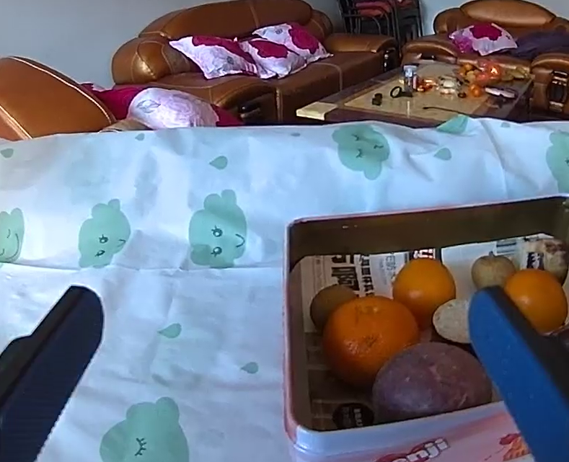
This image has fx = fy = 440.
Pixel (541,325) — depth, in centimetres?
20.0 cm
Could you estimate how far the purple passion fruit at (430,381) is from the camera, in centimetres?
14.8 cm
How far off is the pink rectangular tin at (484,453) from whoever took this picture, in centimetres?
15.0 cm
